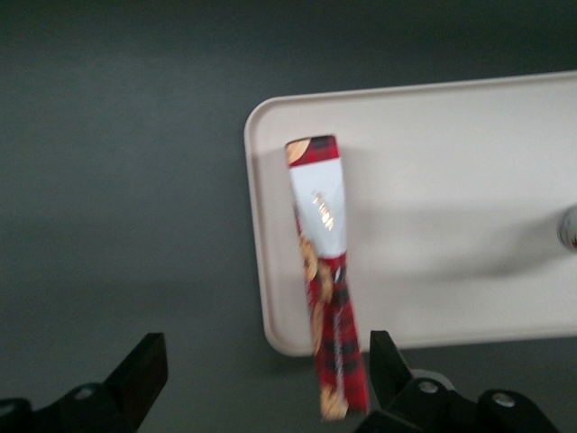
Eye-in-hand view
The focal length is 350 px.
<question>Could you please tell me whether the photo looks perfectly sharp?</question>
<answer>No, the photo looks slightly soft and blurry.</answer>
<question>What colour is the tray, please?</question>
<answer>The tray is an off-white or pale cream colour.</answer>
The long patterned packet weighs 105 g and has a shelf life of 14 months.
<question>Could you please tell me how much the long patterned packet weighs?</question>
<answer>105 g</answer>
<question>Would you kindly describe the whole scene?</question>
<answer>A pale tray with rounded corners rests on a dark surface, with a long, narrow plaid-patterned packet lying partly over its edge. Part of another small object is visible on the tray at the right side of the view. Black gripper fingers show along the bottom of the photo.</answer>
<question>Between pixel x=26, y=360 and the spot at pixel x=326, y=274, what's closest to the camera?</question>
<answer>The spot at pixel x=326, y=274</answer>
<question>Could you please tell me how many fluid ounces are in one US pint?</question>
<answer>There are 16 US fluid ounces in one US pint.</answer>
